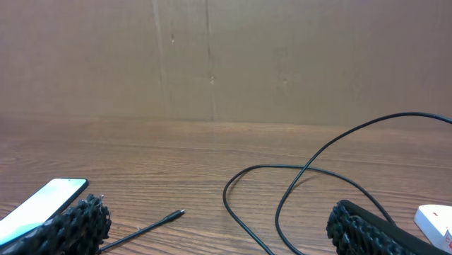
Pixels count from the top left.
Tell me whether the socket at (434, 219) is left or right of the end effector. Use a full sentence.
With the gripper as reference, the socket at (434, 219) sits to the right.
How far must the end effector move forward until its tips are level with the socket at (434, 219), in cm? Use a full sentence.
The socket at (434, 219) lies ahead of the gripper tips, along the gripper axis, by 12.0 cm.
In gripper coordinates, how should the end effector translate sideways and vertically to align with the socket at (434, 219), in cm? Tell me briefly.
You'd move 23.7 cm right and 13.1 cm down.
